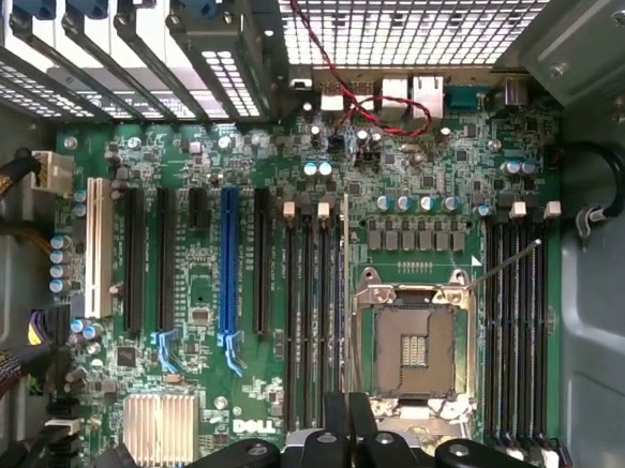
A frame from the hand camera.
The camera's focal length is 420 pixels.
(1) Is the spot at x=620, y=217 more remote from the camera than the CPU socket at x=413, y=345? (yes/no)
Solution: No
